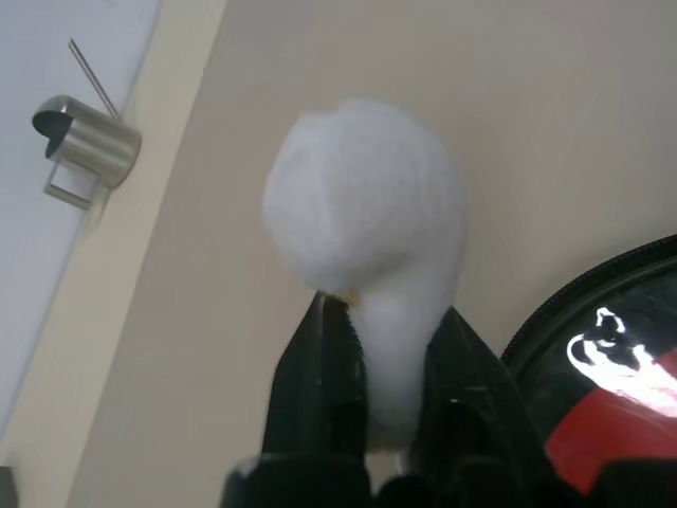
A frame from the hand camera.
> Which of these is closer to the viewer: pixel (96, 165) or pixel (641, 393)?
Weighing pixel (96, 165) against pixel (641, 393) for camera distance, the nearer is pixel (641, 393).
> What is the distance between pixel (641, 393) and pixel (391, 265), measured point to point?
The straight-line distance between pixel (641, 393) and pixel (391, 265) is 0.100 m.
> Which has the lower depth value, pixel (391, 265) or pixel (525, 347)?
Between pixel (525, 347) and pixel (391, 265), the nearer to the camera turns out to be pixel (391, 265).
> Of the two, pixel (663, 249) and pixel (102, 402), which is closest to the camera?
Measured from the camera, the closer of pixel (663, 249) and pixel (102, 402) is pixel (663, 249).
> What is the depth value of pixel (370, 365)?
From the lens, pixel (370, 365) is about 0.063 m away.
> What's the straight distance from pixel (102, 402) over to pixel (96, 165)?
The estimated distance from pixel (96, 165) to pixel (102, 402) is 0.243 m.
> Checking: how far is pixel (663, 249) from pixel (370, 365)?
Pixel (663, 249) and pixel (370, 365) sit about 0.112 m from each other.
